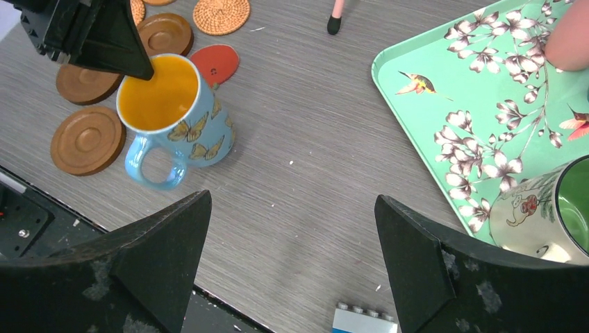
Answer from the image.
the cup physical width - 9 cm
the cup observed depth - 34 cm
